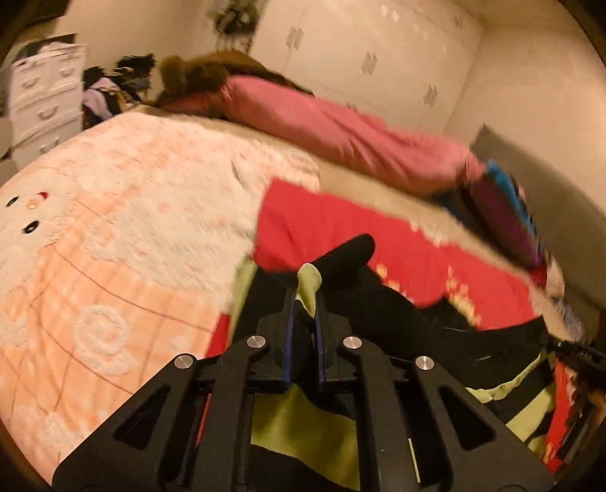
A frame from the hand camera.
Q: Quick one: depth of point 481,253? Tell me briefly.
A: The estimated depth of point 481,253 from the camera is 579 millimeters.
Q: What's the camera depth reading for point 437,194? Tell me briefly.
A: The depth of point 437,194 is 796 millimeters.
Q: In this photo, does point 321,105 lie less than 500 millimeters from the point the shot was taken from?
A: No.
Q: What depth would a depth sensor at the camera report for point 366,88? Tell me briefly.
A: Point 366,88 lies at roughly 2016 millimeters from the camera.
